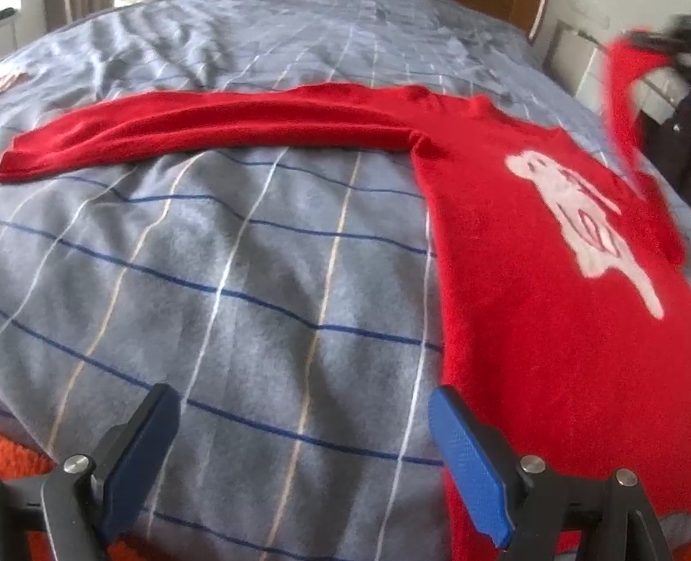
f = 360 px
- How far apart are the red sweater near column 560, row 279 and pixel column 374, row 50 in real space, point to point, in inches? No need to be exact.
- 20 inches
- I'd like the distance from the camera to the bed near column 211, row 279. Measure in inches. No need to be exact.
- 6 inches
